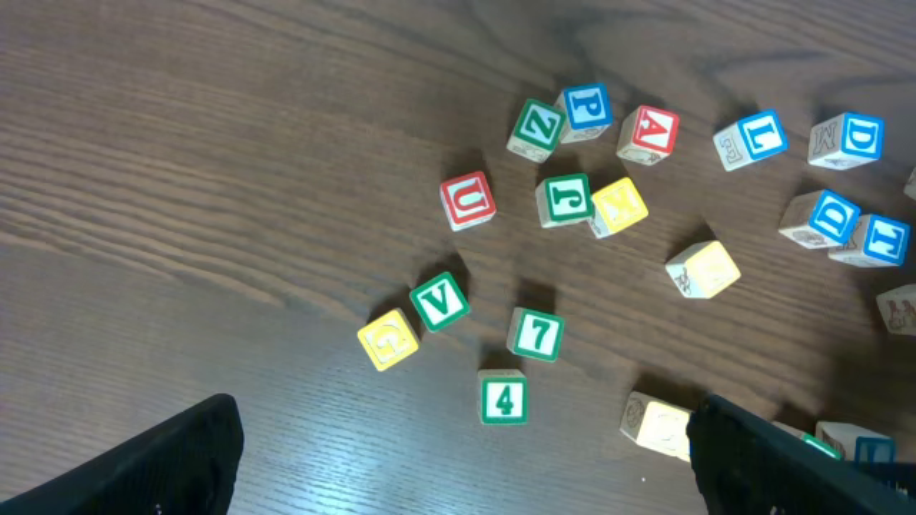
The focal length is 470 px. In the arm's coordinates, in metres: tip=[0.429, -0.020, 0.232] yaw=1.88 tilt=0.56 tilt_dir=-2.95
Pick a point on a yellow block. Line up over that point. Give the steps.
Yellow block: pixel (390, 341)
Spot straight below the gripper: (434, 337)
Gap right in the image ≈ -0.029 m
Gap up in the image ≈ 0.000 m
Image right, in the arm's axes = (cos(yaw), sin(yaw)) = (cos(1.88), sin(1.88)) = (-0.304, 0.953)
Image up, in the arm's axes = (-sin(yaw), cos(yaw)) = (-0.953, -0.304)
Move = gap right × image right + gap up × image up = -0.029 × (-0.304, 0.953) + 0.000 × (-0.953, -0.304) = (0.009, -0.028) m
New position = tip + move = (0.429, -0.020) + (0.009, -0.028) = (0.438, -0.048) m
Distance to move = √(0.009² + (-0.028)²) = 0.029 m
Lined up before the move (within 0.02 m)? 0.029 ≥ 0.02, so no
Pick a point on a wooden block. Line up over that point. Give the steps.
Wooden block: pixel (752, 140)
Spot straight below the gripper: (434, 337)
Gap right in the image ≈ 0.218 m
Gap up in the image ≈ 0.139 m
Image right, in the arm's axes = (cos(yaw), sin(yaw)) = (cos(1.88), sin(1.88)) = (-0.304, 0.953)
Image up, in the arm's axes = (-sin(yaw), cos(yaw)) = (-0.953, -0.304)
Move = gap right × image right + gap up × image up = 0.218 × (-0.304, 0.953) + 0.139 × (-0.953, -0.304) = (-0.199, 0.165) m
New position = tip + move = (0.429, -0.020) + (-0.199, 0.165) = (0.230, 0.145) m
Distance to move = √((-0.199)² + 0.165²) = 0.259 m
Lined up before the move (within 0.02 m)? 0.259 ≥ 0.02, so no
